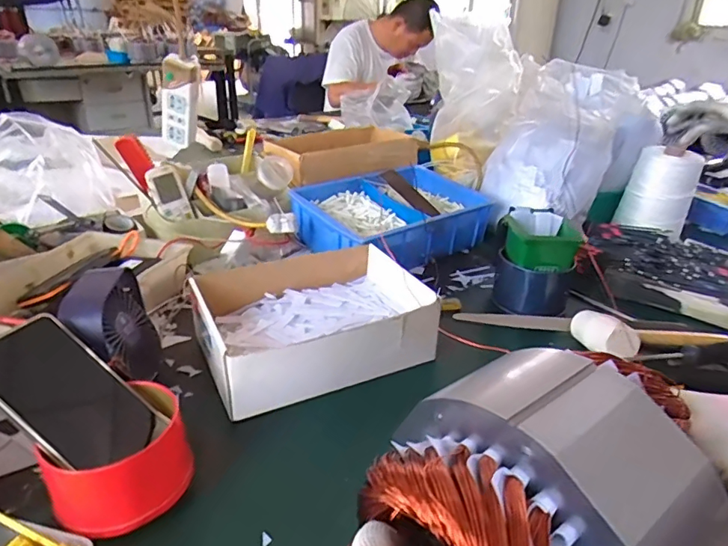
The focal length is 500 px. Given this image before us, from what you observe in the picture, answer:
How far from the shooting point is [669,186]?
0.868 metres

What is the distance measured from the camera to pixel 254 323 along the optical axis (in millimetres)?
557

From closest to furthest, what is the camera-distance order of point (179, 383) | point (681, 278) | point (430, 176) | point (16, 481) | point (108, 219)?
point (16, 481)
point (179, 383)
point (681, 278)
point (108, 219)
point (430, 176)

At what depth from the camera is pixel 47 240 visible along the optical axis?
2.480 feet

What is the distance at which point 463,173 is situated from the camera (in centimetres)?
99.7

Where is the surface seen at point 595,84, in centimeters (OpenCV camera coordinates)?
(47.7, -38.8, 103.5)

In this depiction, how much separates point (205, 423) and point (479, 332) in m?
0.354

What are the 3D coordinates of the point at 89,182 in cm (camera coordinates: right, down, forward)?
(-49.4, -16.2, 90.2)

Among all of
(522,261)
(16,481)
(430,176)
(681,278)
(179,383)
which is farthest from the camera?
(430,176)

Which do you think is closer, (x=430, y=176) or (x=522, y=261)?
(x=522, y=261)

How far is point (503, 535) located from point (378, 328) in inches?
12.78

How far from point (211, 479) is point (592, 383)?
0.327 meters

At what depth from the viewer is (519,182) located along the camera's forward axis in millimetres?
865

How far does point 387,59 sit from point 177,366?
2068 millimetres

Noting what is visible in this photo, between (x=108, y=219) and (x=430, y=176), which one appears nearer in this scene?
(x=108, y=219)

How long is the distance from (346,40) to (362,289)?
76.31 inches

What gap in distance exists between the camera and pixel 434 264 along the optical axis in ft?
2.595

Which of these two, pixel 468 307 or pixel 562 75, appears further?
pixel 562 75

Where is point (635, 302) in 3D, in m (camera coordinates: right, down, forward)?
(0.380, 0.041, 0.702)

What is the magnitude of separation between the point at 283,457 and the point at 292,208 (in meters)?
0.463

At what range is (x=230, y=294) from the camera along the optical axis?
2.042 feet

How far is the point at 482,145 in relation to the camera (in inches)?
40.35

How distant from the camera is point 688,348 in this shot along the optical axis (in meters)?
0.572
